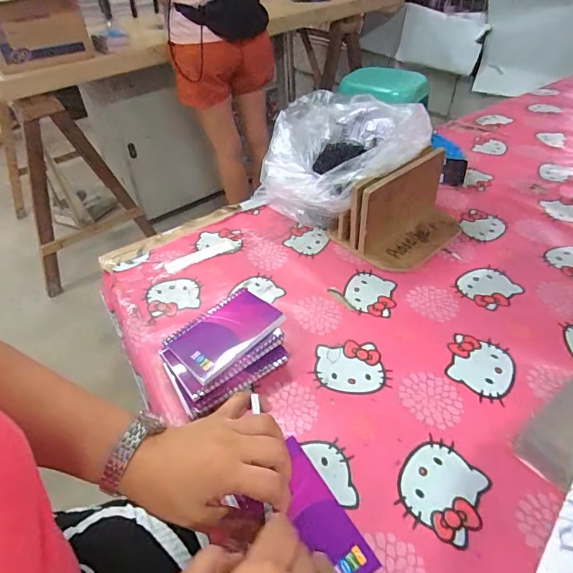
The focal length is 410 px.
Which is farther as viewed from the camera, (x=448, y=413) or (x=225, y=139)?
(x=225, y=139)

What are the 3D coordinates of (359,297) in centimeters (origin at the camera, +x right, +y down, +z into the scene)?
(10.3, 1.2, 59.9)

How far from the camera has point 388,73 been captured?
1.57 meters

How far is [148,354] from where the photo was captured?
547 mm

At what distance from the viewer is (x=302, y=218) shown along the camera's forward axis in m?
0.73

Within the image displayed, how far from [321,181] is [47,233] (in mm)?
1288

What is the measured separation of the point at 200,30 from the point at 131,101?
1.967 ft

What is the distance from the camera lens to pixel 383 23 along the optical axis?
5.990 ft

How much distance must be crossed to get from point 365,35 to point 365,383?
1993 mm

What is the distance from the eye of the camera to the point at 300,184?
0.62 meters

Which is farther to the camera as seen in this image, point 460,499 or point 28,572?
point 460,499

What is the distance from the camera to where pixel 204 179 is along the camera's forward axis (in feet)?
5.93

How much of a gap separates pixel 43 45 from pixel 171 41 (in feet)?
1.29

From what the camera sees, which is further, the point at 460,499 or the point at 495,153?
the point at 495,153

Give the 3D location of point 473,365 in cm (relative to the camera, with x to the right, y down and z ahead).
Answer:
(21.9, 8.9, 51.2)

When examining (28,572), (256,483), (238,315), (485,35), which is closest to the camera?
(28,572)

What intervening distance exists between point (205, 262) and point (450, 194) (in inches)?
18.52

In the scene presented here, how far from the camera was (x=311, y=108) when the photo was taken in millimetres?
745

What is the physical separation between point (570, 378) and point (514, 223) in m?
0.30

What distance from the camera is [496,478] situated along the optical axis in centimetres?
42.8

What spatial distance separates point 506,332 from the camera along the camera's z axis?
546 millimetres

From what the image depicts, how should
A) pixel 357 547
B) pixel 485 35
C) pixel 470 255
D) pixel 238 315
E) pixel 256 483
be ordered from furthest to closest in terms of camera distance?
pixel 485 35, pixel 470 255, pixel 238 315, pixel 357 547, pixel 256 483

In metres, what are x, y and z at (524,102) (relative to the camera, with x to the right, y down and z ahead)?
(0.623, -0.490, 1.060)
